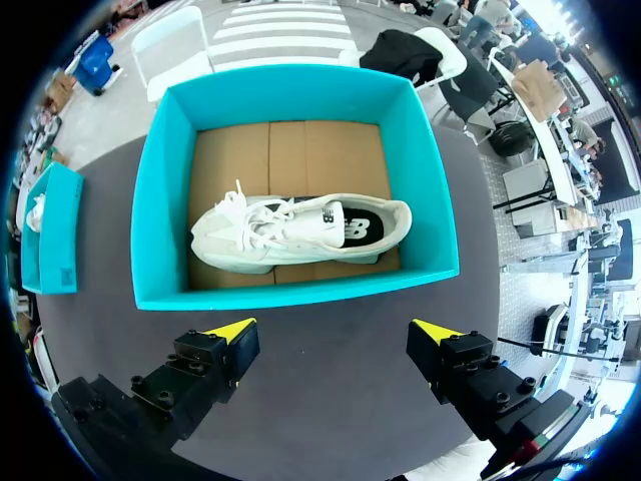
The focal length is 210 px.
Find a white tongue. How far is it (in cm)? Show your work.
Pixel: (322, 224)
Edges: (284, 224), (344, 224)
Size in pixels = 344 - 284 = 60 px
Actual size ≈ 6.5 cm
Depth = focal length * actual size / size in pixels = 210 * 6.5 / 60 = 22.8 cm
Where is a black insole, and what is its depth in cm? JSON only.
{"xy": [364, 225], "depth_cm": 27.5}
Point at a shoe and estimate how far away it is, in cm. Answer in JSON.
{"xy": [250, 234], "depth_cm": 22.2}
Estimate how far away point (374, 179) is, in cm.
35.5
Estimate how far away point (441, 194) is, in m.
0.236
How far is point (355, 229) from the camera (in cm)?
27.3
